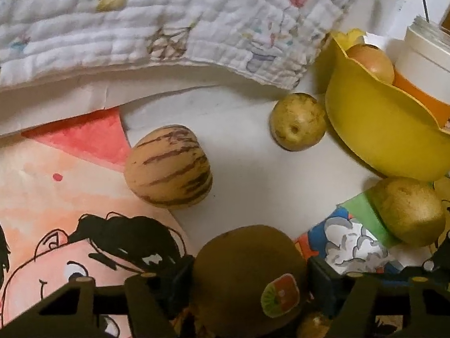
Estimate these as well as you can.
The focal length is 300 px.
2.1 cm of clearance, enough for the striped melon-like fruit at pixel column 169, row 166?
Answer: no
If I'm looking through this camera, how far away is the apple-like fruit at pixel column 371, row 62? Measure in cm.
Answer: 24.6 cm
